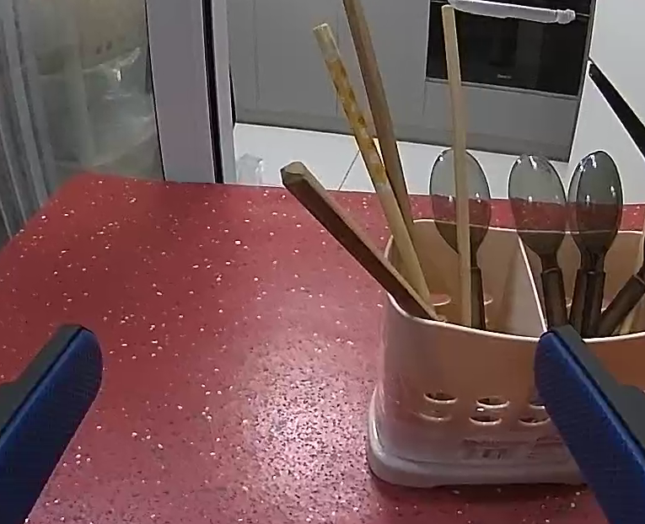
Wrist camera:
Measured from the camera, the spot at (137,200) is 0.545 m away.
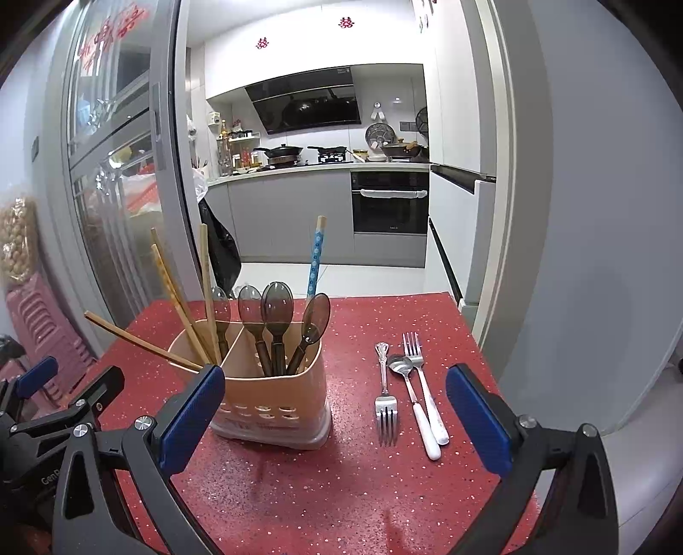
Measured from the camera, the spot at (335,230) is 1.966 m away.
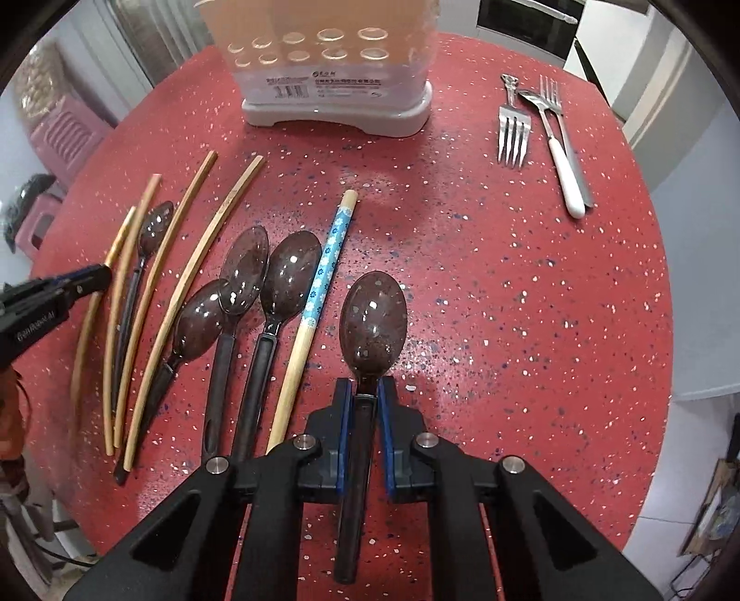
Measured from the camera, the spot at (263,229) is 0.155 m away.
